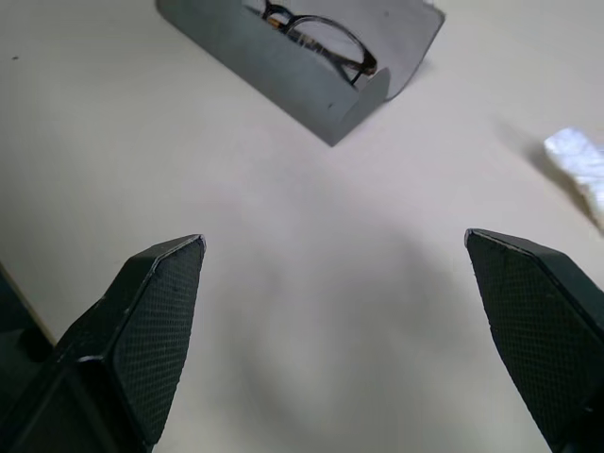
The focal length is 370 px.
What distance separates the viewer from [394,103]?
0.255 m

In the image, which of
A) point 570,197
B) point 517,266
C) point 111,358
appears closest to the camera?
point 111,358

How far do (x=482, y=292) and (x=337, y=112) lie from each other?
14.8 centimetres

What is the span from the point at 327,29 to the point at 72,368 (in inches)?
10.74

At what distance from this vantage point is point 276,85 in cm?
22.9

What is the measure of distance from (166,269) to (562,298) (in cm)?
7.4

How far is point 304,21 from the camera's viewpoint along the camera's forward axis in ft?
0.867

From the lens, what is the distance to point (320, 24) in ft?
0.879

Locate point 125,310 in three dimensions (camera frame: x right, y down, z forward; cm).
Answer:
(-2.9, 1.4, 6.2)

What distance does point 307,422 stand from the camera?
132 millimetres

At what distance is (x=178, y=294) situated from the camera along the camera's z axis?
8.2cm

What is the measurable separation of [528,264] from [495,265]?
0.013m

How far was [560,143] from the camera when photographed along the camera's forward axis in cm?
22.8

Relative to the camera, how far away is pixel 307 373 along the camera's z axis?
0.475 feet

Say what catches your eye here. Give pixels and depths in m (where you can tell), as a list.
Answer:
- glasses (326, 39)
- case (302, 79): 0.218 m

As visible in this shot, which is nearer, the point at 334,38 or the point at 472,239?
the point at 472,239

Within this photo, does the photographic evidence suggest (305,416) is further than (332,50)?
No

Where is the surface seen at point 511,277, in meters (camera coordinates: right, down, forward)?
(0.046, 0.011, 0.079)
